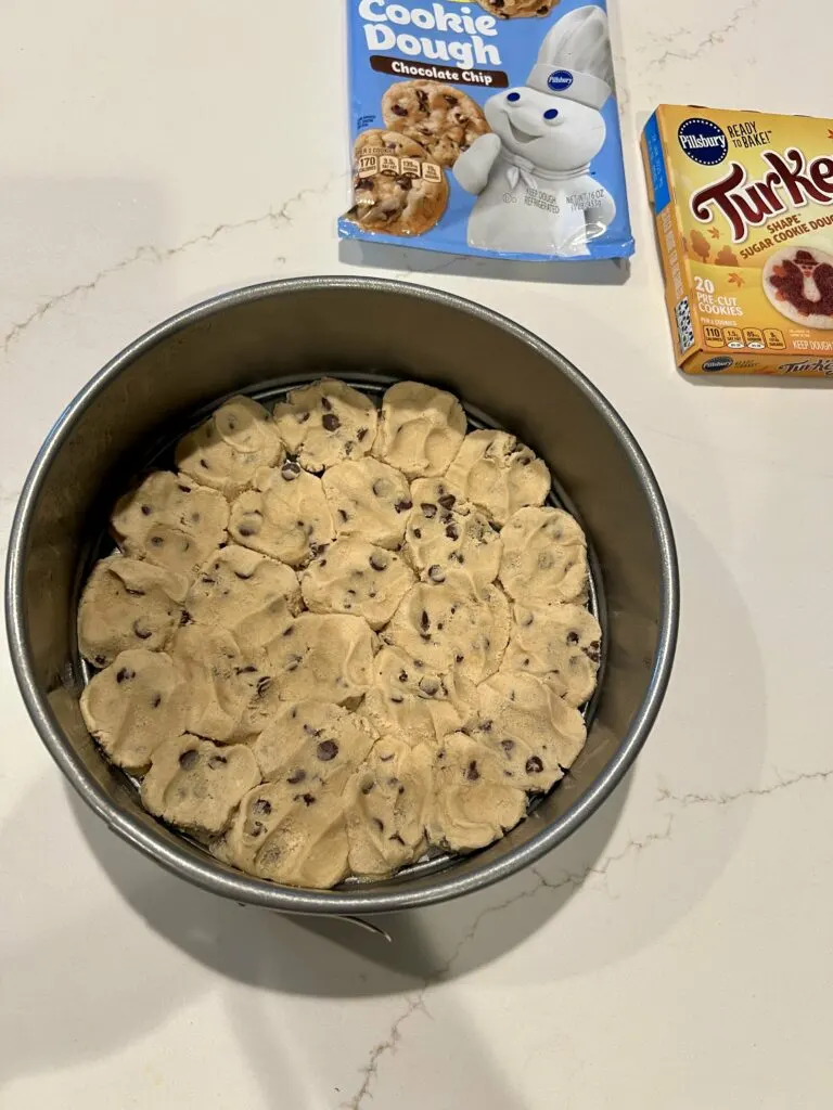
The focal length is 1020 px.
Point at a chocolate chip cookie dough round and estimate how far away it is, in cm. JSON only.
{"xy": [388, 807], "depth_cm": 43.2}
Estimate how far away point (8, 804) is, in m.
0.45
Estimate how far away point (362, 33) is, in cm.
55.8
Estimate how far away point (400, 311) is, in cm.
46.7
